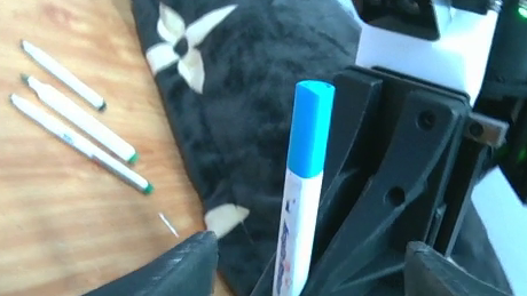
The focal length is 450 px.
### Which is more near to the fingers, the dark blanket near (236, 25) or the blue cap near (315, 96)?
the blue cap

